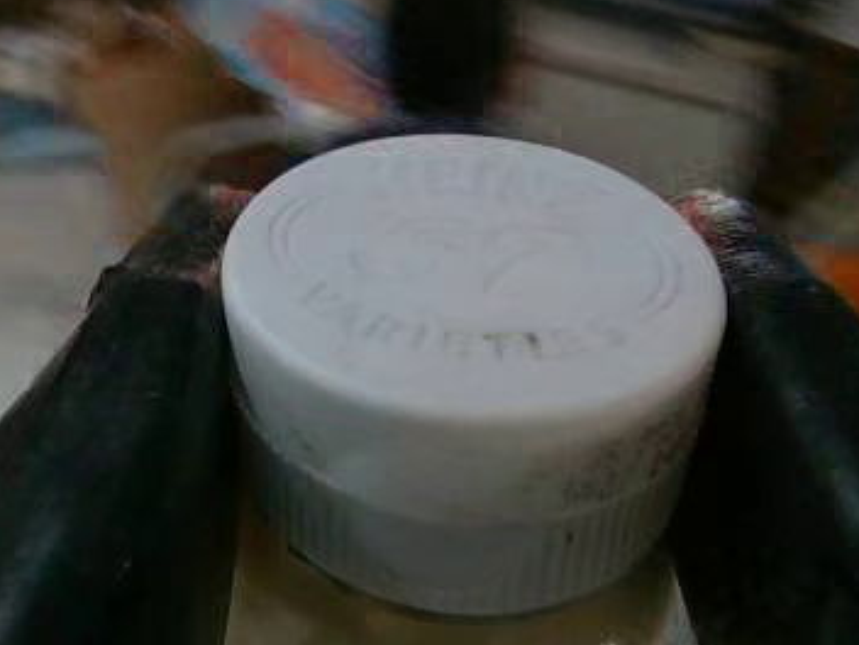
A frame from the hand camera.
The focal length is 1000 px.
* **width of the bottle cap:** 3.1 cm
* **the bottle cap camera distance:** 6.6 cm
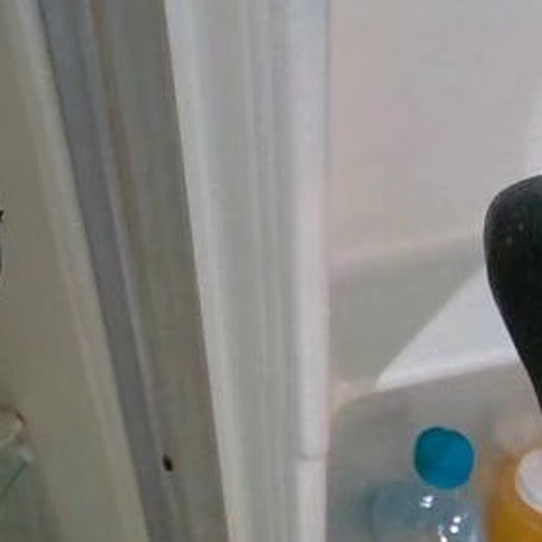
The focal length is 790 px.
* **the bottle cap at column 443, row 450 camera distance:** 41.1 cm
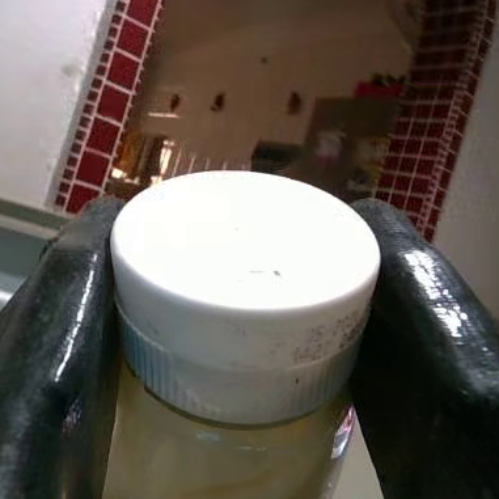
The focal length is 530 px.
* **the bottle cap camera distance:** 6.6 cm
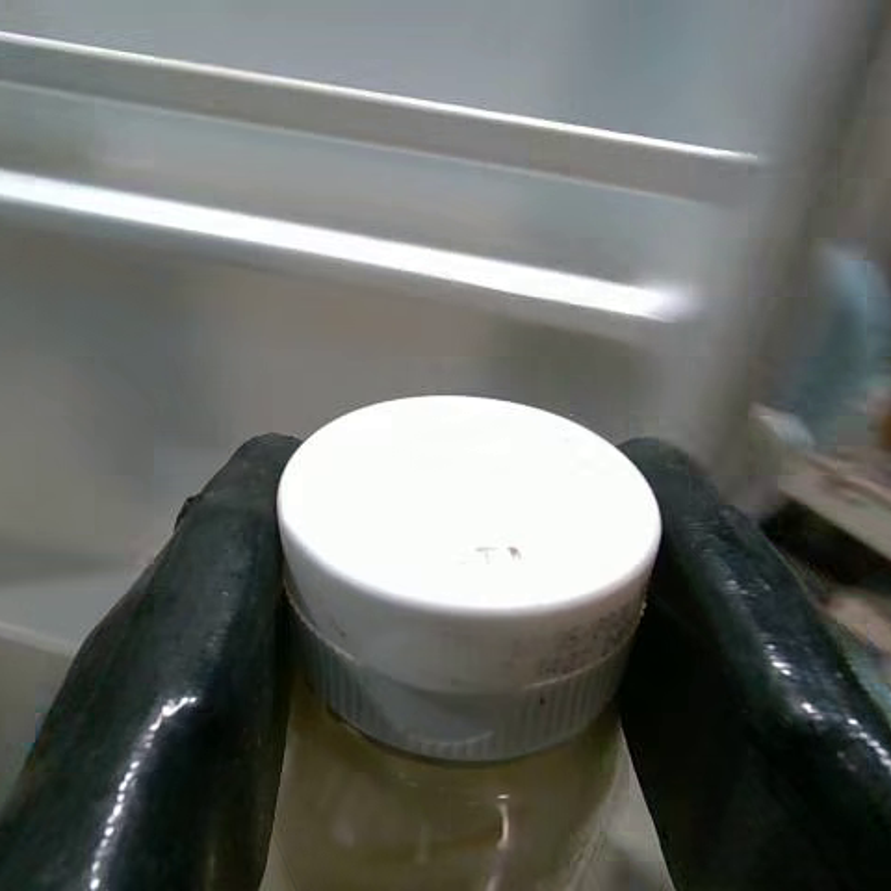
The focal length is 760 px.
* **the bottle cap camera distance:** 6.5 cm
